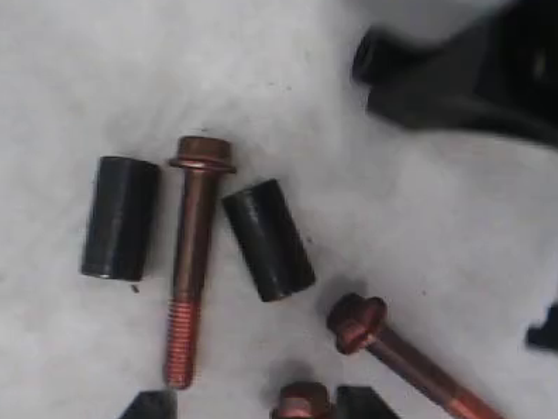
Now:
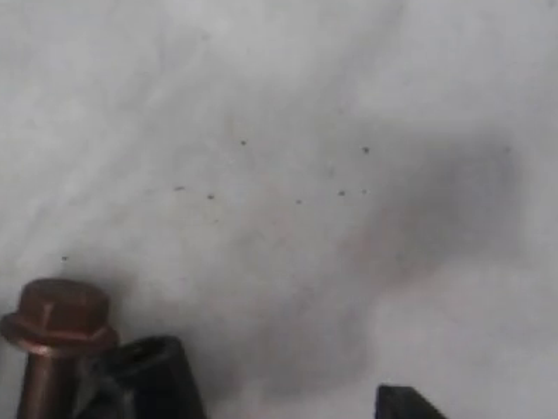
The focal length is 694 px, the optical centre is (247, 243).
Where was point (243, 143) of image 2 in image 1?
[307, 54]
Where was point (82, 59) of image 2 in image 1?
[205, 8]
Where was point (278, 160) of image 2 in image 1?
[330, 64]
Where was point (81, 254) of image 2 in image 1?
[213, 128]
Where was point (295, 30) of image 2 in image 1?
out of view
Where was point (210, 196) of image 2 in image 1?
[289, 88]
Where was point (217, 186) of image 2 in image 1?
[293, 82]
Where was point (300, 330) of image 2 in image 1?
[355, 175]
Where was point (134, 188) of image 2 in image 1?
[243, 85]
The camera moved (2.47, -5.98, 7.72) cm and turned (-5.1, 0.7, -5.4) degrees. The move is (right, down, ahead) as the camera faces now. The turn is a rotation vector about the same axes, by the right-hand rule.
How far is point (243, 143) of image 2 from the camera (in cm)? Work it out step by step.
Same point in image 1: (307, 54)
Lens distortion: small
Without the rotation = (307, 54) rotated by (5.1, -0.7, 5.4) degrees = (321, -7)
Disparity in y = -7 - 143 = -150 px
Pixels from centre = -7 - 243 = -250 px
Depth = (focal length × move down - pixels from centre × move ahead) / disparity = (694 × (-5.98) - (-250) × 7.72) / (-150) = (-4150.12 - (-1930)) / (-150) = -2220.12 / (-150) = 14.8 cm
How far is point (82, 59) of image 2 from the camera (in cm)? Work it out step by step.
Same point in image 1: (205, 8)
Lens distortion: small
Without the rotation = (205, 8) rotated by (5.1, -0.7, 5.4) degrees = (221, -67)
Disparity in x = 221 - 82 = 139 px
Pixels from centre = 221 - 247 = -26 px
Depth = (focal length × move right - pixels from centre × move ahead) / disparity = (694 × 2.47 - (-26) × 7.72) / 139 = (1714.18 - (-200.72)) / 139 = 1914.9 / 139 = 13.8 cm
